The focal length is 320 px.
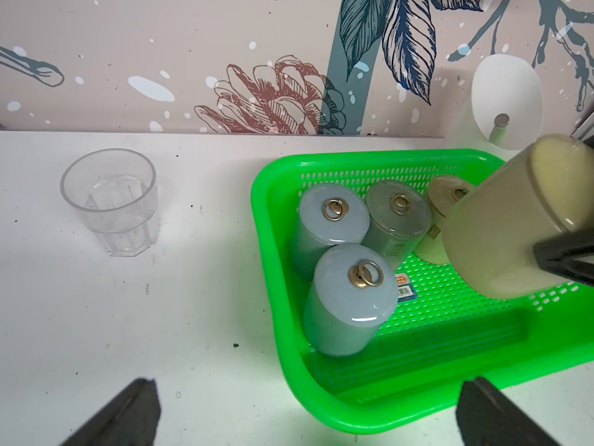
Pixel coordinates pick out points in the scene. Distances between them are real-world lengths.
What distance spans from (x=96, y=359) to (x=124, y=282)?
7.5 centimetres

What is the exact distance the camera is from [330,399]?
231 mm

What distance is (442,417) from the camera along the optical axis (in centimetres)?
32.7

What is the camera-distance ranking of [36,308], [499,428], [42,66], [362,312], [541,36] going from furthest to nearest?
[541,36] → [42,66] → [36,308] → [362,312] → [499,428]

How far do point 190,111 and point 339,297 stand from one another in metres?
0.39

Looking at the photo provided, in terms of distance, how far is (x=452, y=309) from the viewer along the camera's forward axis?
39.9cm

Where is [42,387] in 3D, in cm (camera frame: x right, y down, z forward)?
(-22.1, 13.4, 29.7)

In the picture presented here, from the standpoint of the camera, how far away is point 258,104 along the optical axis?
52.8cm

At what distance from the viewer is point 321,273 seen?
10.98 inches

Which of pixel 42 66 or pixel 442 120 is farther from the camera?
pixel 442 120

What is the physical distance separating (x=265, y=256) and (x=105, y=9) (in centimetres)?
37.7

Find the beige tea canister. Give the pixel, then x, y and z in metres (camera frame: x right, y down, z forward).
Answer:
(518, 220), at (0.125, -0.001, 0.177)

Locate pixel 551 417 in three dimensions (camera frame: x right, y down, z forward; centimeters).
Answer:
(27.4, 19.4, 34.3)

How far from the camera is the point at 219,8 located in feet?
1.42

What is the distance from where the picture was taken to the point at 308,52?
48.9 cm

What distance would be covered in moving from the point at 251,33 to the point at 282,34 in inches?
1.78

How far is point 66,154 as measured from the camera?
45.4 centimetres

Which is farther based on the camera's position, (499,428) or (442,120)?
(442,120)
